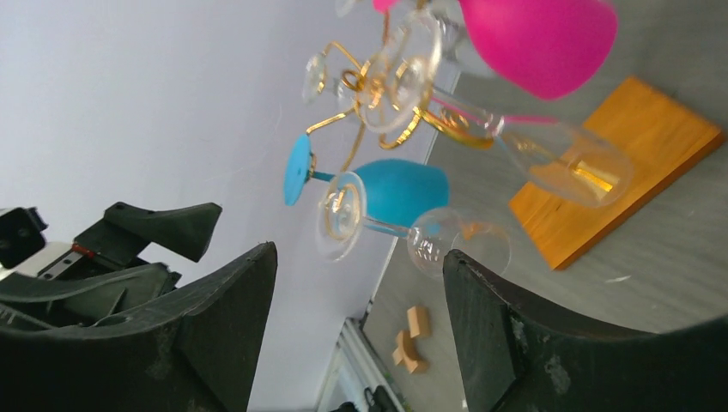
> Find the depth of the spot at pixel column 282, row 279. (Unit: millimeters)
about 815 millimeters
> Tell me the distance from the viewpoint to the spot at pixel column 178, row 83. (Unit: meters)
about 0.614 meters
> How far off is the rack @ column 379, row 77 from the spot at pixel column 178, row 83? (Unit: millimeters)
about 507 millimeters
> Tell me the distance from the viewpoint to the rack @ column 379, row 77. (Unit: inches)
about 9.5 inches
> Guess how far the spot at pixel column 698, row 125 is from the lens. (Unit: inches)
about 13.9 inches
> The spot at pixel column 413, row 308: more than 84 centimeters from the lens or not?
no
